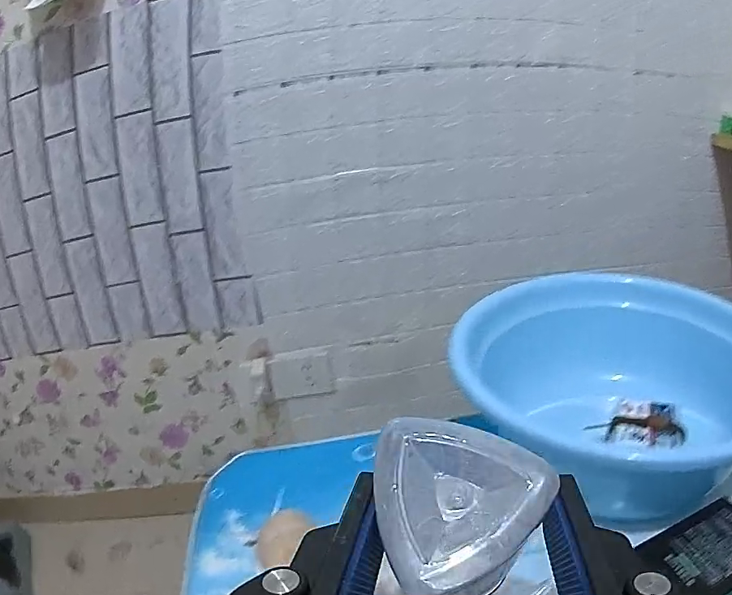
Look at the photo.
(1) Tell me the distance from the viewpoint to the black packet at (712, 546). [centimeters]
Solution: 21cm
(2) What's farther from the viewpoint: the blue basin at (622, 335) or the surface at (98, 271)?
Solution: The surface at (98, 271)
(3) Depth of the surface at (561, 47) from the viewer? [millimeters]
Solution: 712mm
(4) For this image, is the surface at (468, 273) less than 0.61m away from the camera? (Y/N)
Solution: N
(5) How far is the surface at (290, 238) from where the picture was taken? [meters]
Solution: 0.83m
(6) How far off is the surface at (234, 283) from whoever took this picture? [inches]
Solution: 34in
